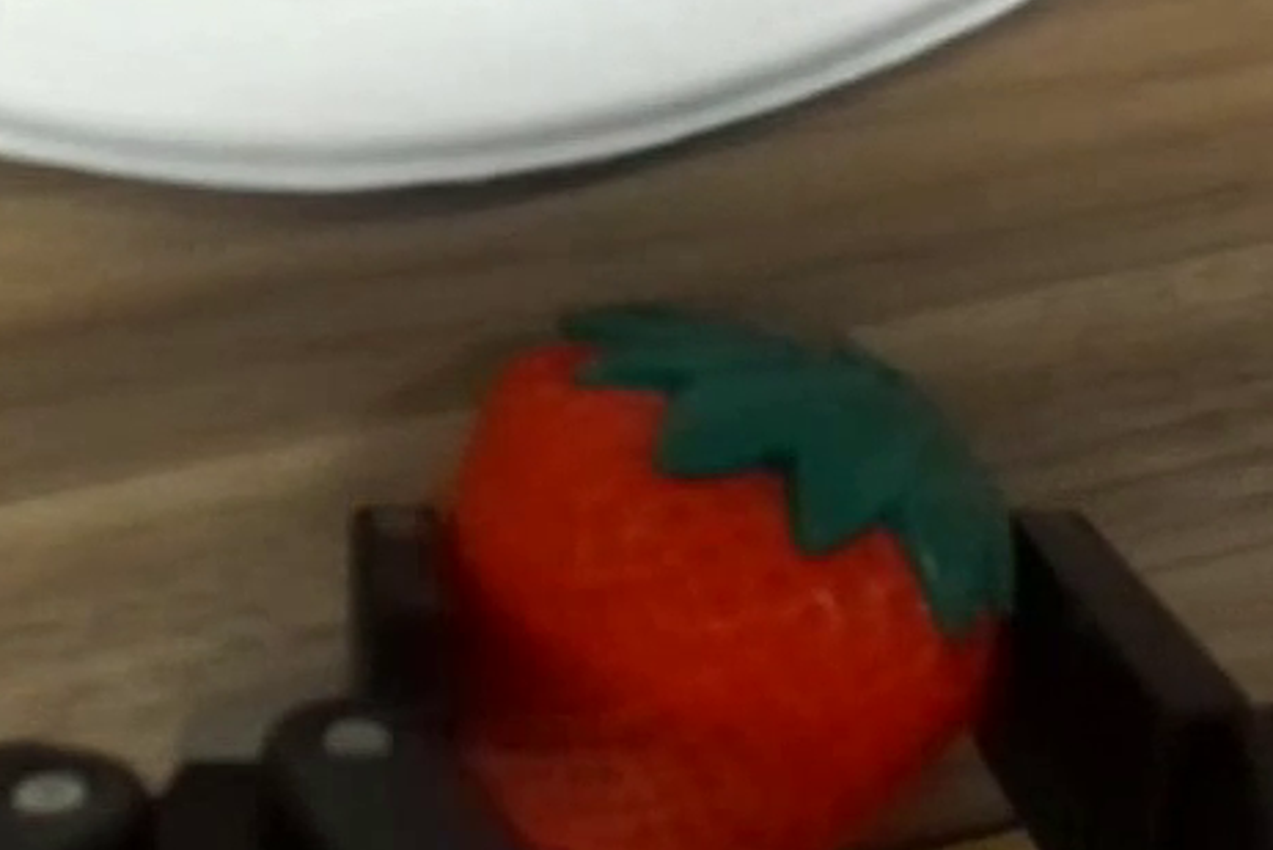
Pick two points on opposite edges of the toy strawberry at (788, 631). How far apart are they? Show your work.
Physical span ≈ 4.1 cm
Edge pixels: (451, 559), (988, 674)
Apparent span = √((988 - 451)² + (674 - 559)²) = 549 px
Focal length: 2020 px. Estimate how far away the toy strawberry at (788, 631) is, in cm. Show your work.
Depth = focal length × physical span / apparent span = 2020 × 4.1 / 549 = 15.1 cm
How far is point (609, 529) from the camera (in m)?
0.147
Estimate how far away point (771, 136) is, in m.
0.176
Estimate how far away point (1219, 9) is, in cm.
17.5
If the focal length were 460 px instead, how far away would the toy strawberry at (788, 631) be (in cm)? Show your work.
Depth = focal length × physical span / apparent span = 460 × 4.1 / 549 = 3.4 cm
